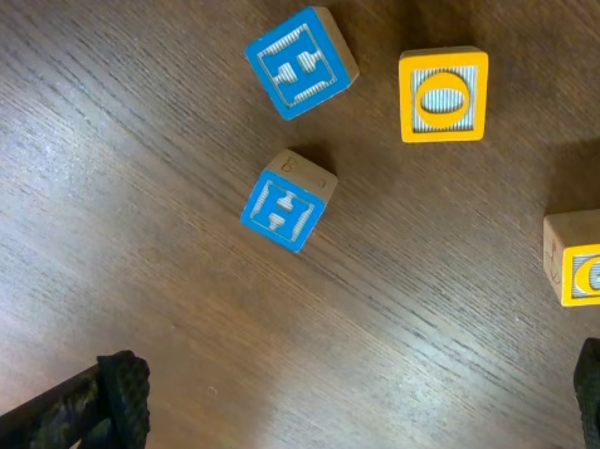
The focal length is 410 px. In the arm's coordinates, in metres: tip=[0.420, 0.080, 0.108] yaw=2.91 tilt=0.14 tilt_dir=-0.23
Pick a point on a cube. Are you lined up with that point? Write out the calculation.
Cube: pixel (442, 73)
Spot straight below the gripper: (381, 193)
Offset right in the picture ≈ 0.021 m
Offset up in the picture ≈ 0.057 m
Picture right, in the arm's axes = (cos(yaw), sin(yaw)) = (cos(2.91), sin(2.91)) = (-0.973, 0.230)
Picture up, in the arm's axes = (-sin(yaw), cos(yaw)) = (-0.230, -0.973)
Move = offset right * picture right + offset up * picture up = 0.021 * (-0.973, 0.230) + 0.057 * (-0.230, -0.973) = (-0.034, -0.051) m
New position = tip + move = (0.420, 0.080) + (-0.034, -0.051) = (0.386, 0.029) m
Length of the move = sqrt((-0.034)^2 + (-0.051)^2) = 0.061 m
Lined up (within 0.02 m)? 0.061 >= 0.02, so no
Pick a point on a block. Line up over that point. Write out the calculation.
Block: pixel (593, 240)
Spot straight below the gripper: (381, 193)
Offset right in the picture ≈ 0.088 m
Offset up in the picture ≈ -0.005 m
Picture right, in the arm's axes = (cos(yaw), sin(yaw)) = (cos(2.91), sin(2.91)) = (-0.973, 0.230)
Picture up, in the arm's axes = (-sin(yaw), cos(yaw)) = (-0.230, -0.973)
Move = offset right * picture right + offset up * picture up = 0.088 * (-0.973, 0.230) + (-0.005) * (-0.230, -0.973) = (-0.084, 0.025) m
New position = tip + move = (0.420, 0.080) + (-0.084, 0.025) = (0.336, 0.105) m
Length of the move = sqrt((-0.084)^2 + 0.025^2) = 0.088 m
Lined up before the move (within 0.02 m)? 0.088 >= 0.02, so no
